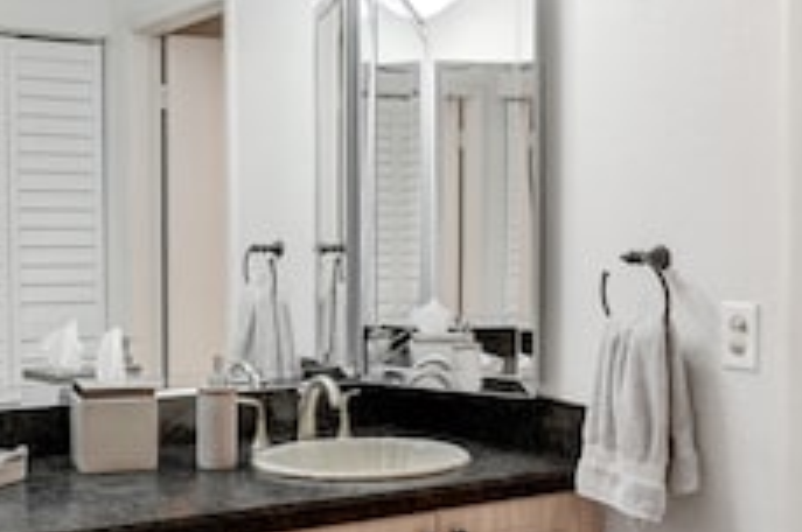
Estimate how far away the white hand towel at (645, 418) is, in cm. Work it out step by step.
Edge pixels: (641, 316), (641, 522)
True size ~ 36.4 cm
Size in pixels = 522 - 316 = 206 px
Focal length ~ 1180 px
Distance = focal length * true size / size in pixels = 1180 * 36.4 / 206 = 208.5 cm
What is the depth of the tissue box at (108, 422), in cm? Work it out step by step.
Edge pixels: (114, 384), (114, 475)
True size ~ 17.0 cm
Size in pixels = 475 - 384 = 91 px
Distance = focal length * true size / size in pixels = 1180 * 17.0 / 91 = 220.4 cm
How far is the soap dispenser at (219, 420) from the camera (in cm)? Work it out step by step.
Edge pixels: (217, 355), (217, 471)
True size ~ 22.4 cm
Size in pixels = 471 - 355 = 116 px
Distance = focal length * true size / size in pixels = 1180 * 22.4 / 116 = 227.9 cm
